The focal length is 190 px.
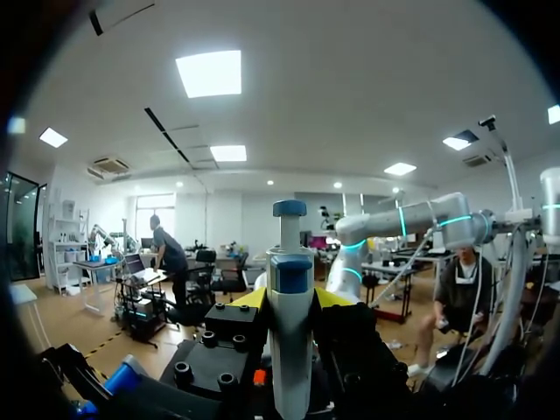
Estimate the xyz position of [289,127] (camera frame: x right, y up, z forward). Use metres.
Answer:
(0.004, 1.270, 2.354)

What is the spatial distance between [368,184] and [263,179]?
2.88 metres

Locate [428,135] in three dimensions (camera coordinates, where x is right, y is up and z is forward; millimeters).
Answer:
(2227, 1342, 2123)

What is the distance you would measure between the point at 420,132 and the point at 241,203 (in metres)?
4.66

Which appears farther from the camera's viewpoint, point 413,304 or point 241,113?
point 413,304

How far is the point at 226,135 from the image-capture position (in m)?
2.40

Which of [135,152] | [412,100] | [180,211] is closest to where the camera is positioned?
[412,100]

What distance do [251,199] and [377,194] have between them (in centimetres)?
434.4

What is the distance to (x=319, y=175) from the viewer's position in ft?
13.63

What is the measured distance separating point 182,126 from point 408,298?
377.1 cm

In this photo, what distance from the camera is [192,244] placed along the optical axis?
474.0 cm

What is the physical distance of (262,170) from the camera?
379.5 cm

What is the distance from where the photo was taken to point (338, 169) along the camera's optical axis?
159.63 inches

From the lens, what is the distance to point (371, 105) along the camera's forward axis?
1755 millimetres

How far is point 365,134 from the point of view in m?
2.46

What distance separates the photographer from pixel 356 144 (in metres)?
2.82

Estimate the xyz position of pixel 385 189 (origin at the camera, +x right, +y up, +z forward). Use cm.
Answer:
(310.5, 95.2, 536.7)

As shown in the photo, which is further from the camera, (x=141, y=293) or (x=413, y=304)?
(x=413, y=304)

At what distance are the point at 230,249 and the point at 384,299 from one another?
3.30m

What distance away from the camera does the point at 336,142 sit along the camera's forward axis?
9.132 ft

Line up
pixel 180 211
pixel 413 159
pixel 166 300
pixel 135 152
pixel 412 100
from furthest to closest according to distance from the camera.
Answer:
pixel 180 211, pixel 413 159, pixel 135 152, pixel 412 100, pixel 166 300

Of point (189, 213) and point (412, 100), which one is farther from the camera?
point (189, 213)

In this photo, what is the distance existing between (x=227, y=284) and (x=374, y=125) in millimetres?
3035
